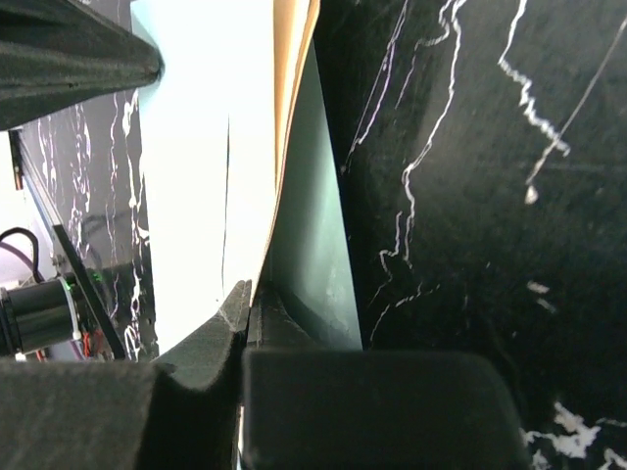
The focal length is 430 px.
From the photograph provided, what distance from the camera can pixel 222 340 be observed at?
0.087 meters

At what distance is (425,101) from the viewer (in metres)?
0.094

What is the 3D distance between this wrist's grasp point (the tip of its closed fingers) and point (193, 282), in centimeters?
6.5

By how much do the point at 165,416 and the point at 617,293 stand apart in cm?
7.5

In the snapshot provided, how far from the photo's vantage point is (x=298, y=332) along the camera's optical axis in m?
0.094

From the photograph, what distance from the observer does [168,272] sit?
8.77 inches

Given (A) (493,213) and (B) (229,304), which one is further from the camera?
(B) (229,304)

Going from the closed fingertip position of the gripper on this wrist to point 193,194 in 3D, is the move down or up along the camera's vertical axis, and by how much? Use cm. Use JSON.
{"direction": "up", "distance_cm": 3.7}

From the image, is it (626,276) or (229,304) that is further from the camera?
(229,304)

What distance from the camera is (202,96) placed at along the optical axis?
0.529 ft

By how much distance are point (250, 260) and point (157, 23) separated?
111 millimetres

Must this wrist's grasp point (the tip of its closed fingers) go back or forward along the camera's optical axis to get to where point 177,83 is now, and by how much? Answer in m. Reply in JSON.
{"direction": "forward", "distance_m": 0.026}

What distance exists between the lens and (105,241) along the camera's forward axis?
309 millimetres

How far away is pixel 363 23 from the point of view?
0.102 metres

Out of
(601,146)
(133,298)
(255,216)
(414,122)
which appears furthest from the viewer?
(133,298)

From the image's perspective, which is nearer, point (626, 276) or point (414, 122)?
point (626, 276)

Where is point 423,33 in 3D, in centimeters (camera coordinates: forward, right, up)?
(9.2, 2.3, 4.2)

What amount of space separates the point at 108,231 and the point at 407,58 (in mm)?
266

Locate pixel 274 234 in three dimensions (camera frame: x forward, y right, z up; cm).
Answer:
(13.8, -1.3, 0.0)

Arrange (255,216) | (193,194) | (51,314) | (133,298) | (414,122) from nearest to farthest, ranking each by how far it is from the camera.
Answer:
(414,122) → (255,216) → (193,194) → (133,298) → (51,314)

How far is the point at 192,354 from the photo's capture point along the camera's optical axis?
3.08 inches

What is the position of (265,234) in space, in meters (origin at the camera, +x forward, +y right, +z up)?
(0.131, -0.015, 0.000)

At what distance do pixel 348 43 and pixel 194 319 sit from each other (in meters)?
0.154

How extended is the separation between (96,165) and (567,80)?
0.291 meters

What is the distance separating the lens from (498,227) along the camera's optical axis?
0.088m

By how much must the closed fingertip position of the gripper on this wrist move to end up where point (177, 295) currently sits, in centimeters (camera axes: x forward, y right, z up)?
(7.2, -5.1, -1.3)
